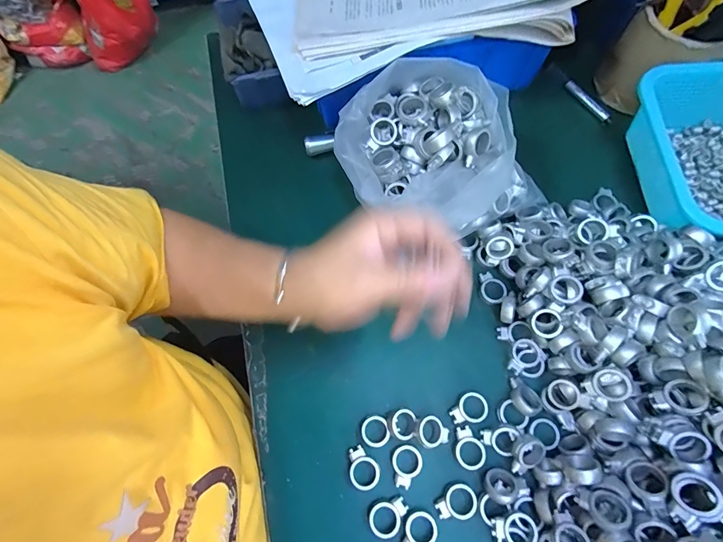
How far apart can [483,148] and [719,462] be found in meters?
0.29

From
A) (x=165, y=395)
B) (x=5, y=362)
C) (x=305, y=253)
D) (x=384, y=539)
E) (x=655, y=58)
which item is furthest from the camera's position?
(x=655, y=58)

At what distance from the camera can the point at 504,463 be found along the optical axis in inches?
12.05

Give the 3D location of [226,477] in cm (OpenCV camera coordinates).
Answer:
(-8.8, 13.4, 22.4)

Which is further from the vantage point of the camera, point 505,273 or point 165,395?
point 505,273

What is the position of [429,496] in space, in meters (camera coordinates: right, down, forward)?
(0.058, 0.193, 0.300)

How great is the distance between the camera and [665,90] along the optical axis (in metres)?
0.38

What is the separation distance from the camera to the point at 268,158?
17.36 inches

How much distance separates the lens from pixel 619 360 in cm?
29.2

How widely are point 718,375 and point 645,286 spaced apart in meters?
0.08

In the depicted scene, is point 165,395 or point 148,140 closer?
point 165,395

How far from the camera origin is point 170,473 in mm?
190

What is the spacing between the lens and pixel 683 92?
1.265 ft

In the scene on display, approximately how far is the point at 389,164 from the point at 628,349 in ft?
0.81

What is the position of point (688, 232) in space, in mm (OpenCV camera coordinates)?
(290, -34, 324)

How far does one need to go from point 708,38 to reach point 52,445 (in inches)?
22.97

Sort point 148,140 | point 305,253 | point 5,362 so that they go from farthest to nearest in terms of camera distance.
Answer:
1. point 148,140
2. point 305,253
3. point 5,362

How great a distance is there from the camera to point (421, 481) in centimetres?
30.4

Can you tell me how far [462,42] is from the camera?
0.37 meters

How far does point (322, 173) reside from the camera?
440 millimetres

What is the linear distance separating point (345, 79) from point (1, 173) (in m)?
0.28

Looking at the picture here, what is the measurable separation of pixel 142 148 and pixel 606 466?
175.8 centimetres

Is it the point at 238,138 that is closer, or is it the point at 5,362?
the point at 5,362
